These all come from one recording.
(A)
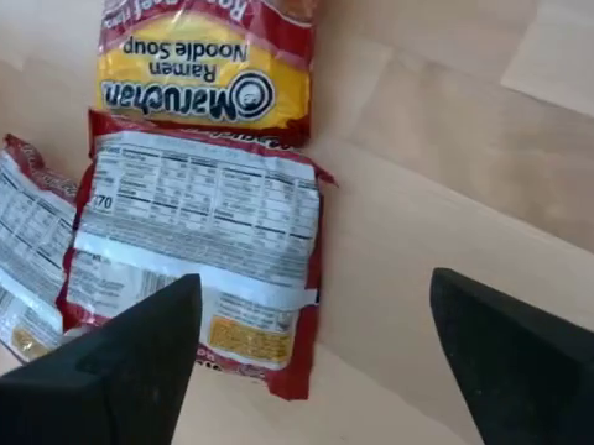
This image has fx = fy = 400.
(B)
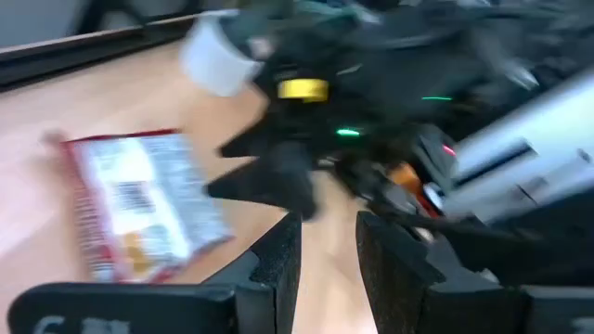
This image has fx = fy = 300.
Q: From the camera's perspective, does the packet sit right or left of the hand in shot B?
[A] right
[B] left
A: [B] left
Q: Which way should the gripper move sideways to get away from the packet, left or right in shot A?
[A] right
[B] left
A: [A] right
